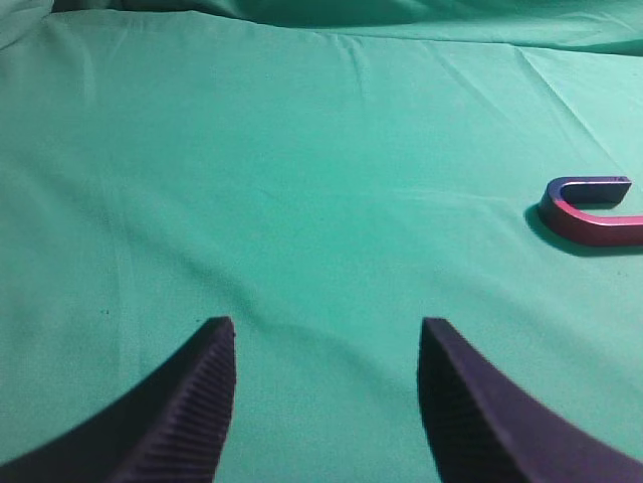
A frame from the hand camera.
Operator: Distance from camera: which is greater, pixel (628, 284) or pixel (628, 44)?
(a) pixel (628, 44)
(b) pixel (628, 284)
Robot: a
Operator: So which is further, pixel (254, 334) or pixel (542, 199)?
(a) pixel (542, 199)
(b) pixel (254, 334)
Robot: a
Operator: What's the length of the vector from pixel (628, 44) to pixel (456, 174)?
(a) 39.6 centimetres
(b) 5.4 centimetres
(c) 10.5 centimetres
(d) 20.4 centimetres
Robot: a
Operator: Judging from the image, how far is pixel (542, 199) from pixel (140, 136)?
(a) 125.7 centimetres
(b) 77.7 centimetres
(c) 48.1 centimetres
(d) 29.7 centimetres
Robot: d
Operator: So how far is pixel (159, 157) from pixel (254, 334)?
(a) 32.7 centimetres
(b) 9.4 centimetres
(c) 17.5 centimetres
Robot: c
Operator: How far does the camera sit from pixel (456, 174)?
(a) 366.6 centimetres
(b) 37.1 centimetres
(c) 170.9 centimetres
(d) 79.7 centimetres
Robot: b
